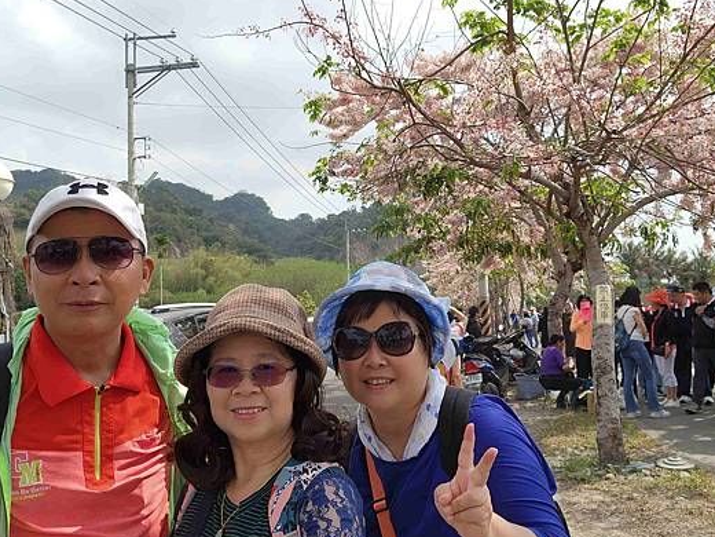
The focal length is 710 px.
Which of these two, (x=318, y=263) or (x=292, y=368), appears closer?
(x=292, y=368)

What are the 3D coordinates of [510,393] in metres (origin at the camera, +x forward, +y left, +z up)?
(12.81, -2.76, -2.24)

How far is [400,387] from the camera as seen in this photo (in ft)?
5.99

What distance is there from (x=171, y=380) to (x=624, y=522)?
444 cm

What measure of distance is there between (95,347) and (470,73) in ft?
21.3

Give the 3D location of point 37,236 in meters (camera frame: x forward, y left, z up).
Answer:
(1.85, 0.83, 0.08)

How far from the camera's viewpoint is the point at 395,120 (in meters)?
8.54

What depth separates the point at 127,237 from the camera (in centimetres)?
190

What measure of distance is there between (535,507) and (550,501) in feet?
0.21

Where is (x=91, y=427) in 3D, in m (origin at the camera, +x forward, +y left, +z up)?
(1.81, 0.68, -0.41)

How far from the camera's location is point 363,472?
5.91 feet

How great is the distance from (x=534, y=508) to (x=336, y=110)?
28.6ft

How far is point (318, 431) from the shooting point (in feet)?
5.65

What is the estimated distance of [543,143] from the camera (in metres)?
6.75

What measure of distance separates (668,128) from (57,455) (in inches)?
256

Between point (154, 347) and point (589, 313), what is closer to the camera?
point (154, 347)

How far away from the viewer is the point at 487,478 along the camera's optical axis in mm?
1452

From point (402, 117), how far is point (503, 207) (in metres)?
2.22

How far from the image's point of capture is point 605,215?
24.4ft

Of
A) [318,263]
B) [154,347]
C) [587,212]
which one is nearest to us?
[154,347]

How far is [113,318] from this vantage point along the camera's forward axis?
6.18 feet

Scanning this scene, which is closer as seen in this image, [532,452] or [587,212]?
[532,452]

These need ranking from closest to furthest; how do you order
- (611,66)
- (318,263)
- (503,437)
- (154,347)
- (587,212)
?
(503,437) → (154,347) → (587,212) → (611,66) → (318,263)
